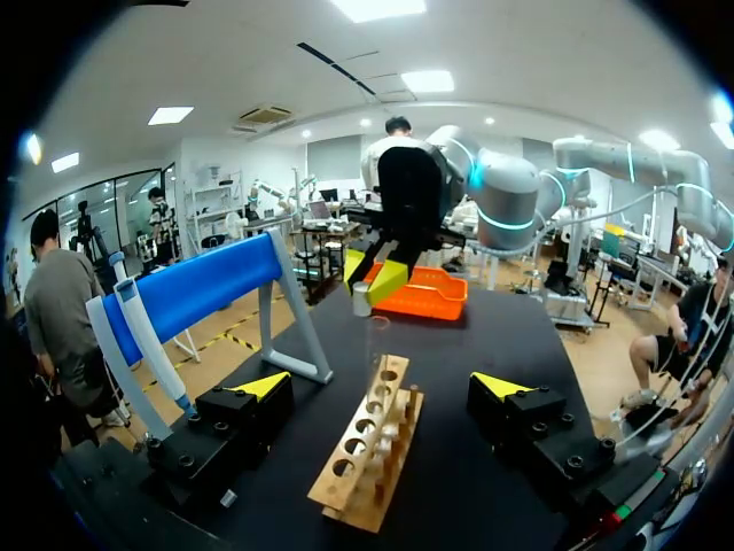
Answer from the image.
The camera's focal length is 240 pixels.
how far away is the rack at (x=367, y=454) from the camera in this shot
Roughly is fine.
about 0.2 meters
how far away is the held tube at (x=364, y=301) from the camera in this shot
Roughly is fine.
about 0.2 meters
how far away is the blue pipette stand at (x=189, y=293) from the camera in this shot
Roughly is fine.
about 0.2 meters
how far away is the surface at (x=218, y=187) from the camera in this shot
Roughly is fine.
about 3.5 meters
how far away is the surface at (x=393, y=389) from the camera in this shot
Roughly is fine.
about 0.3 meters
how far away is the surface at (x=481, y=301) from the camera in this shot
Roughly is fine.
about 0.7 meters
